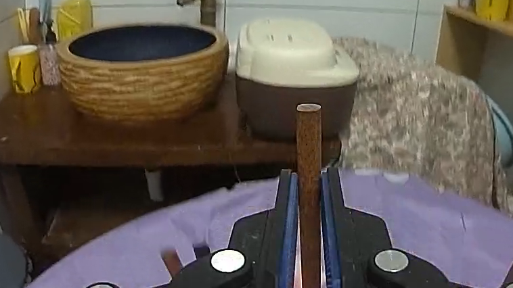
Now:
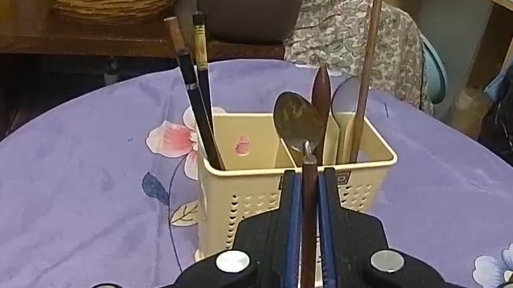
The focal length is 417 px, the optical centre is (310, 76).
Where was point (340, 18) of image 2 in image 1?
[400, 101]
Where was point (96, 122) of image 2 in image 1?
[123, 272]
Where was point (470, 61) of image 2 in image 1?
out of view
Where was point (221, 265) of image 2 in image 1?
on the gripper
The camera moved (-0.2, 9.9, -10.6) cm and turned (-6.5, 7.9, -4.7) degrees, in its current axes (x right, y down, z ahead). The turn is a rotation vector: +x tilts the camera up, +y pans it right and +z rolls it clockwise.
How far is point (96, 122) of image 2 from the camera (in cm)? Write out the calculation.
In image 1: (123, 272)
Lens distortion: too large to triangulate
Depth ≈ 50.1 cm
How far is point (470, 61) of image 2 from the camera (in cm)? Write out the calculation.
In image 1: out of view, so can't triangulate
Depth ≈ 130.0 cm
